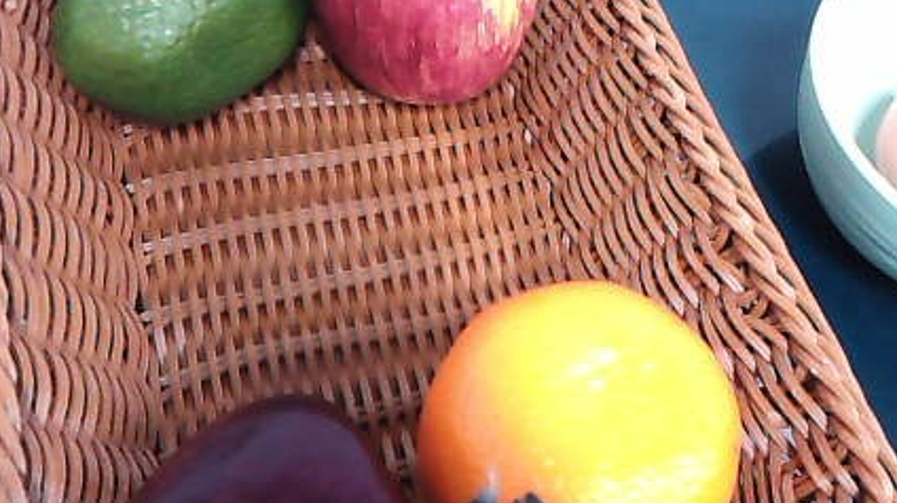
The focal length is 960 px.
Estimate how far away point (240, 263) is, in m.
0.29
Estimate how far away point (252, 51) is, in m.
0.29
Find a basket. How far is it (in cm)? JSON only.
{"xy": [151, 280], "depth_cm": 28.1}
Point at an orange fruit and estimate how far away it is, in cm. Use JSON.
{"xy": [578, 396], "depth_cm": 21.4}
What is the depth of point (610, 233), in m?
0.29
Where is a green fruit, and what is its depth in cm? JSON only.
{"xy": [182, 9], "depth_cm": 26.9}
